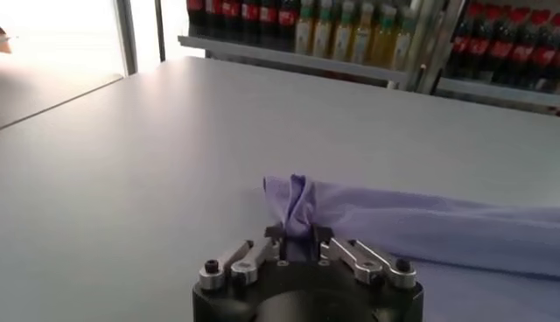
The camera is separated from the surface at (19, 255) by 18.5 cm.
The estimated depth of the surface at (123, 27) from the camera is 176.1 cm.
Of the surface at (316, 143) and the surface at (81, 212), the one with the larger depth is the surface at (316, 143).
The surface at (211, 217) sits 22.9 cm from the camera.
